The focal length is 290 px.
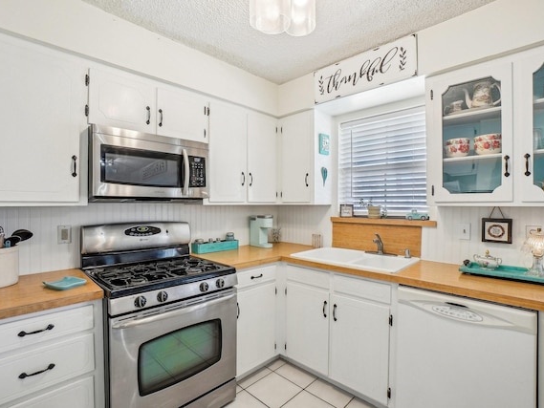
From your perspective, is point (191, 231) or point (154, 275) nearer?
point (154, 275)

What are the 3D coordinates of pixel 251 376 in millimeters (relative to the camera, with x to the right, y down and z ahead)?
(-160, 1380, 2279)

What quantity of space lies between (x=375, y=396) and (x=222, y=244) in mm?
1631

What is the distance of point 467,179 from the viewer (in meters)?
1.85

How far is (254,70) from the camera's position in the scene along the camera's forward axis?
2.59 meters

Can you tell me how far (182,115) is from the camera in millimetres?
2179

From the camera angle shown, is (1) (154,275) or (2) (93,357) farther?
(1) (154,275)

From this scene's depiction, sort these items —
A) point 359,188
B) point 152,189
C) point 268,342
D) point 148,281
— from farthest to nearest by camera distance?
point 359,188
point 268,342
point 152,189
point 148,281

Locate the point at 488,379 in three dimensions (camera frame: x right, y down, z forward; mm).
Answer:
(1083, 882, 1432)

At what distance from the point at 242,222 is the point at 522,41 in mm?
2451

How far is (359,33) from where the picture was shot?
2.02 m

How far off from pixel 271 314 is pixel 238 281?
1.58 feet

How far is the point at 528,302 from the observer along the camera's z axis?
133 centimetres

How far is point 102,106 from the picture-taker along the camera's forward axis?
1800 mm

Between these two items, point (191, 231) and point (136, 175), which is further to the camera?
point (191, 231)

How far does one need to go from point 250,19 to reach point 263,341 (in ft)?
7.15

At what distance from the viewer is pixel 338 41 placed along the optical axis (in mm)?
2119

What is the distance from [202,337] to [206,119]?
1.63 metres

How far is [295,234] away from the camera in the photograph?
10.3ft

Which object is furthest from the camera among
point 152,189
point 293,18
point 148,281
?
point 152,189

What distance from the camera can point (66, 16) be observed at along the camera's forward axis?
1.64m

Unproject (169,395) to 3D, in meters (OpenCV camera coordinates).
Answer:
(-0.59, 1.11, 1.65)

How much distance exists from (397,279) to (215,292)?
115 cm
